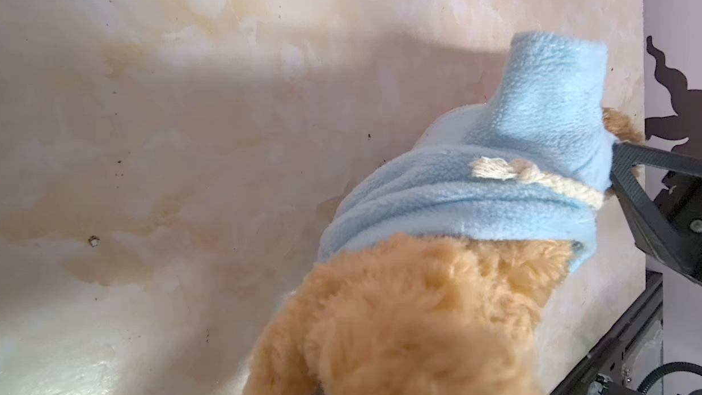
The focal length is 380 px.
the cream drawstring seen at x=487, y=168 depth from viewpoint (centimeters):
12.6
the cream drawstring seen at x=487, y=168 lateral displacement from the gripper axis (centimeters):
right by 4.7
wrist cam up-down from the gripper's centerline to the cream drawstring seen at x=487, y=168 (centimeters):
up by 3.2
